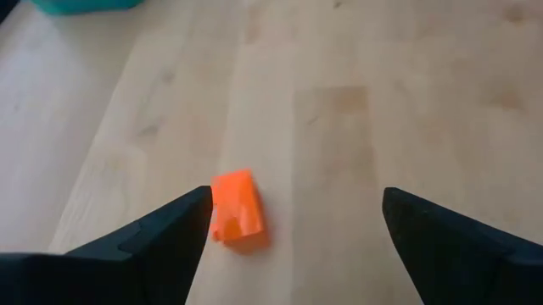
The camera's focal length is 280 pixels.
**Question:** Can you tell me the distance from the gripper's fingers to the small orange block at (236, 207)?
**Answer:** 32 mm.

